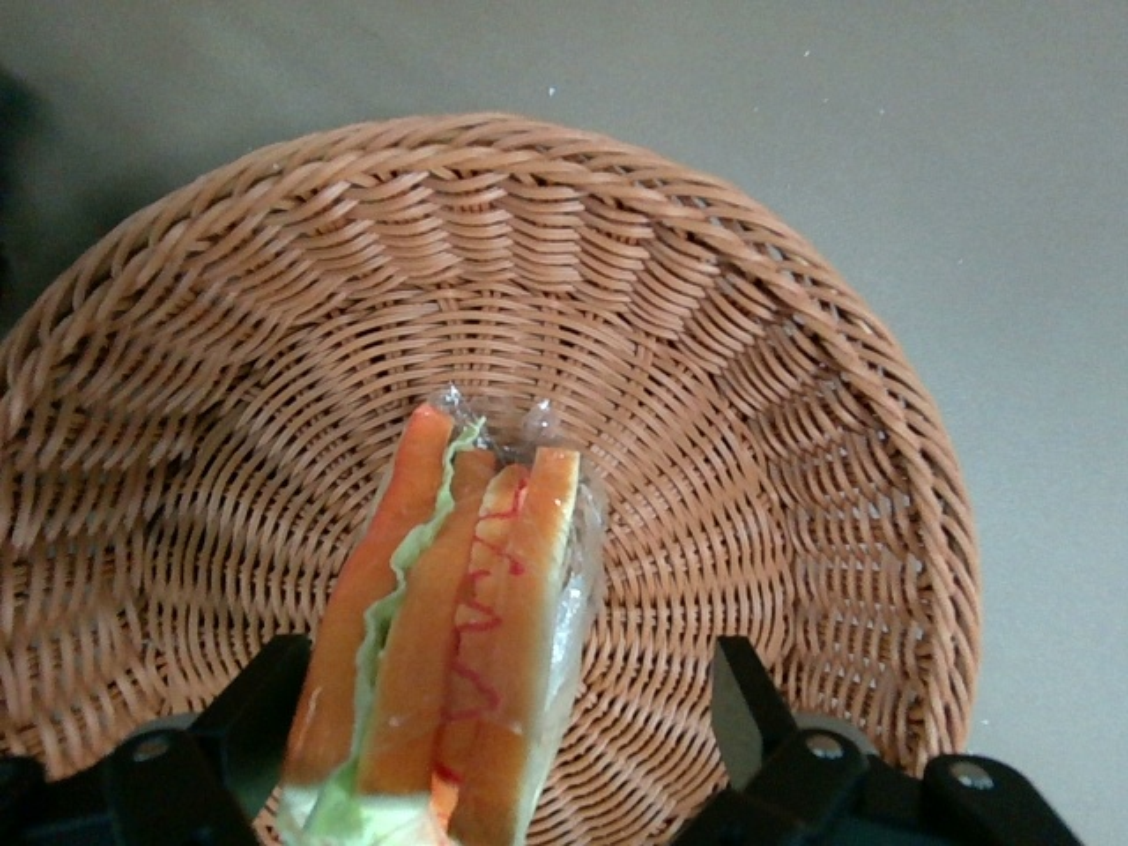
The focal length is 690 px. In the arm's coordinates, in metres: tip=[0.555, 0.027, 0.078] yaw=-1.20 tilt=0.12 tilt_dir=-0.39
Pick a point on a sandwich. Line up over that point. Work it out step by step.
Sandwich: at (459, 617)
Going straight down, the gripper lands at: (518, 651)
Offset right in the picture ≈ -0.011 m
Offset up in the picture ≈ 0.017 m
Picture right, in the arm's axes = (cos(yaw), sin(yaw)) = (cos(-1.20), sin(-1.20)) = (0.362, -0.932)
Picture up, in the arm's axes = (-sin(yaw), cos(yaw)) = (0.932, 0.362)
Move = offset right × picture right + offset up × picture up = -0.011 × (0.362, -0.932) + 0.017 × (0.932, 0.362) = (0.012, 0.016) m
New position = tip + move = (0.555, 0.027) + (0.012, 0.016) = (0.567, 0.043) m
Distance to move = √(0.012² + 0.016²) = 0.02000 m
Lined up before the move (within 0.02 m)? 0.02000 ≥ 0.02, so no
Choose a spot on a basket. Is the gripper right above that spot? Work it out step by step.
Basket: at (794, 443)
Going straight down, the gripper lands at: (518, 651)
Offset right in the picture ≈ 0.089 m
Offset up in the picture ≈ 0.044 m
Picture right, in the arm's axes = (cos(yaw), sin(yaw)) = (cos(-1.20), sin(-1.20)) = (0.362, -0.932)
Picture up, in the arm's axes = (-sin(yaw), cos(yaw)) = (0.932, 0.362)
Move = offset right × picture right + offset up × picture up = 0.089 × (0.362, -0.932) + 0.044 × (0.932, 0.362) = (0.073, -0.067) m
New position = tip + move = (0.555, 0.027) + (0.073, -0.067) = (0.628, -0.040) m
Distance to move = √(0.073² + (-0.067)²) = 0.099 m
Lined up (within 0.02 m)? 0.099 ≥ 0.02, so no
